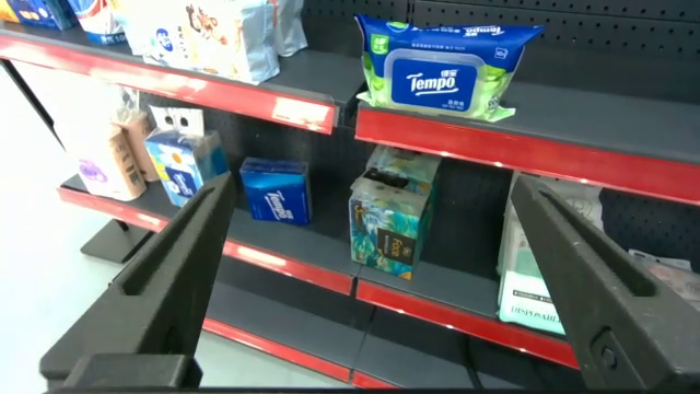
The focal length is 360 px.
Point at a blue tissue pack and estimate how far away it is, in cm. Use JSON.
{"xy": [276, 178], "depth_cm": 77.3}
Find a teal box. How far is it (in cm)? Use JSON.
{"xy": [188, 157], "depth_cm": 77.7}
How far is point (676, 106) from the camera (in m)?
0.450
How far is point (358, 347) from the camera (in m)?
1.017
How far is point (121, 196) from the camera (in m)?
0.992
